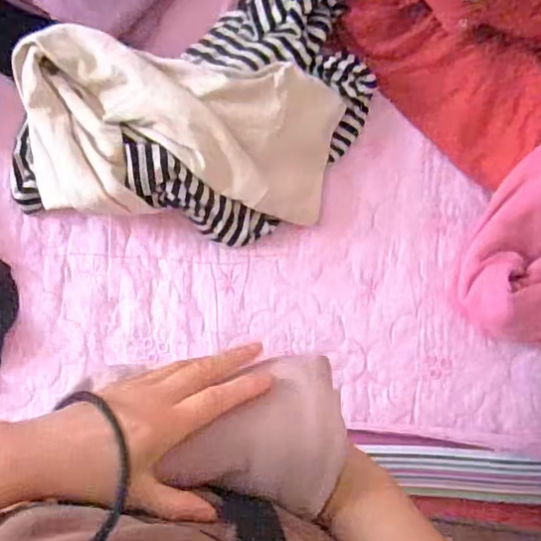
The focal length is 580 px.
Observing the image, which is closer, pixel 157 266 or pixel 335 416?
pixel 335 416

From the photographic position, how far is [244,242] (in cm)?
80.1

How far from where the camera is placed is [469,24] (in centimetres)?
80.5

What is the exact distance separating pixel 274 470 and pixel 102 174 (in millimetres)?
482

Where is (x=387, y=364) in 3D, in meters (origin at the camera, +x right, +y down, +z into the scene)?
(0.153, 0.132, 0.813)

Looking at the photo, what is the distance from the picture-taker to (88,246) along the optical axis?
2.569 feet

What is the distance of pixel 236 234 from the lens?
79.2 cm

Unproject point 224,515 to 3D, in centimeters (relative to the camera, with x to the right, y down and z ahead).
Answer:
(-2.9, 15.3, 34.7)

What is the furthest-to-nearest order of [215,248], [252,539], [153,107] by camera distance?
[215,248] > [153,107] > [252,539]

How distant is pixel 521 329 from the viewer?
784 millimetres

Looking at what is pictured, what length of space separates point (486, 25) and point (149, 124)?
1.417ft

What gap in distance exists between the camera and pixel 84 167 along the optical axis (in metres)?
0.716

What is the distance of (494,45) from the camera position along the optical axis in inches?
32.09

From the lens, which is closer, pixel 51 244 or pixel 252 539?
pixel 252 539

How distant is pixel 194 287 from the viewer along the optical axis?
0.793 metres

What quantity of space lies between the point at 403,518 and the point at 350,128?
578 mm

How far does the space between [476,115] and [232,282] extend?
388mm

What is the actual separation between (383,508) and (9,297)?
574 millimetres

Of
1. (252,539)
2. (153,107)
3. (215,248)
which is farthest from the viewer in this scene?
(215,248)

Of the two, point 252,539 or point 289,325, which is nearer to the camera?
point 252,539

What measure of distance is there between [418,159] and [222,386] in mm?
594

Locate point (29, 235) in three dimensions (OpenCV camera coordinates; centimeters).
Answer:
(-33.4, -4.7, 77.7)

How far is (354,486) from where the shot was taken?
0.389m
